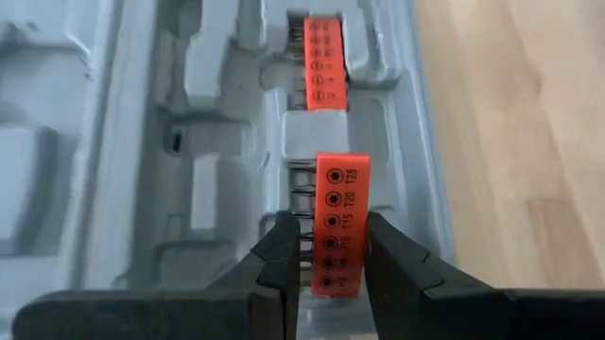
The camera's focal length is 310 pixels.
| estimated depth of the surface at <389, 15> | 147 millimetres. |
| the surface at <153, 319> vs the surface at <419, 63> nearer | The surface at <153, 319>. |
| the surface at <23, 83> or the surface at <362, 279> farther away | The surface at <23, 83>. |
| closer one (the surface at <269, 127>, the surface at <338, 243>) | The surface at <338, 243>. |
| 3D distance between the surface at <362, 279> and the surface at <269, 127> | 72 millimetres. |
| d(the surface at <23, 83>, the surface at <338, 243>) | 152 millimetres. |
